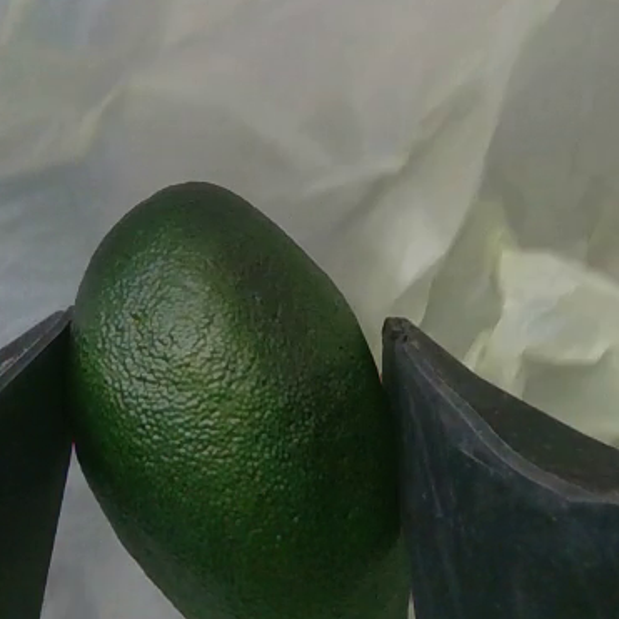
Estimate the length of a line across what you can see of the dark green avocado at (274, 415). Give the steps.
True size ≈ 5.4 cm
Edges: (74, 432), (391, 406)
Size in the image = √((391 - 74)² + (432 - 406)²) = 318 px
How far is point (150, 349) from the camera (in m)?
0.116
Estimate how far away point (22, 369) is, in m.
0.111
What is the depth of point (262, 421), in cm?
11.0
